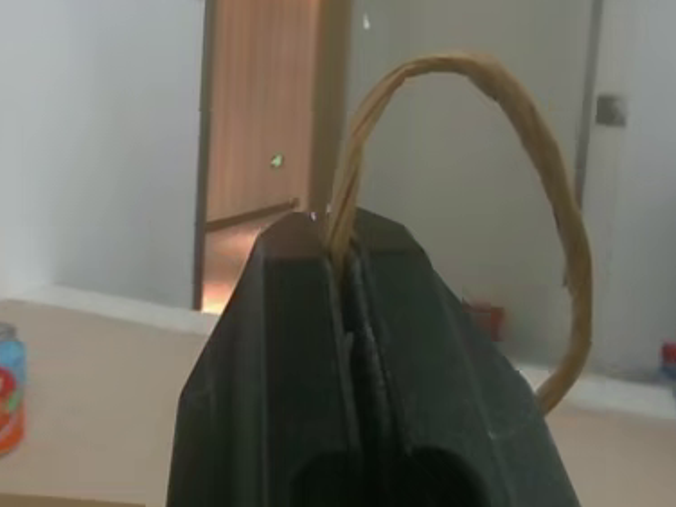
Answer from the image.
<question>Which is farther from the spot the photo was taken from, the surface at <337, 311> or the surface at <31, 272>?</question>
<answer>surface at <31, 272></answer>
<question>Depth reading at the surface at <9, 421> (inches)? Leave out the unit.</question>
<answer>19.6</answer>
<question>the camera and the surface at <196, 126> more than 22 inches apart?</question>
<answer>Yes.</answer>
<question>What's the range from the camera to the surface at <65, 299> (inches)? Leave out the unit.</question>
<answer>35.9</answer>
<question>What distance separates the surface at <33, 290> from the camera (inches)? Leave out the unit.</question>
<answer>36.7</answer>
